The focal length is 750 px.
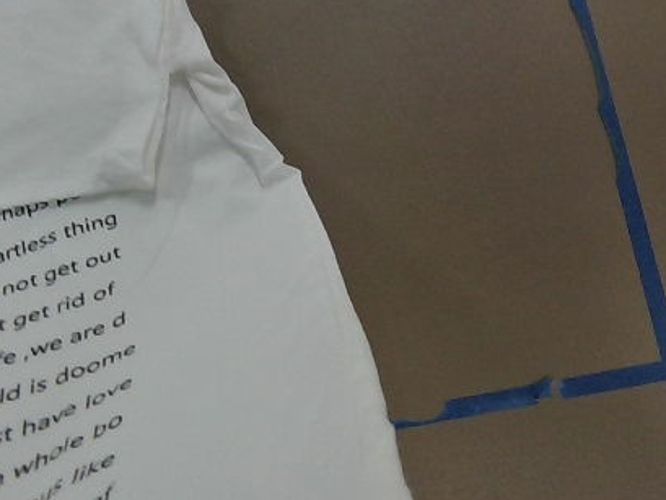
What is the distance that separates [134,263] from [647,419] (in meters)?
0.270

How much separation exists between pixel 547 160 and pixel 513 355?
10.5 cm

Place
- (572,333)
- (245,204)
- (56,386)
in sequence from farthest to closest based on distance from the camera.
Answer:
(245,204) > (572,333) > (56,386)

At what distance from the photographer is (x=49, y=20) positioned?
407 mm

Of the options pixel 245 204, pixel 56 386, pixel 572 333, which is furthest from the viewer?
pixel 245 204

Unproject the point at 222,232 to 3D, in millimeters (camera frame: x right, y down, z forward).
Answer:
(-60, -10, 406)

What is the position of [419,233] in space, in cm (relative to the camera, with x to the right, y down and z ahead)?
(4.5, -0.9, 39.7)

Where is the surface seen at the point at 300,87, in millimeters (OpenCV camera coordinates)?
(-18, -90, 411)

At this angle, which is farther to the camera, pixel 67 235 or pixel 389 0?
pixel 389 0

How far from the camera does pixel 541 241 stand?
15.53 inches

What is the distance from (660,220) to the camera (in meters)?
0.393

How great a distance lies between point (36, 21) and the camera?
1.333 feet

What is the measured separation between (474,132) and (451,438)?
0.160m

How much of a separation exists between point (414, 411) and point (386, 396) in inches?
0.61

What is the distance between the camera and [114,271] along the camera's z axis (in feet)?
1.271

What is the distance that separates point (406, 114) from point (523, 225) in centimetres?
8.6

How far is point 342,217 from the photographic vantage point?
1.306 feet

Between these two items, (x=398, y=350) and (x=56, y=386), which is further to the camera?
(x=398, y=350)

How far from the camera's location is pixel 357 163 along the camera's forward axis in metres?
0.404

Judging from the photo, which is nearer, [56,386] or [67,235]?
[56,386]

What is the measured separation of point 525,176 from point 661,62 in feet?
0.322

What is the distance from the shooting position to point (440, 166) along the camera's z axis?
0.403m

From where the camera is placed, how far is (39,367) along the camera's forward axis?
35.7 centimetres
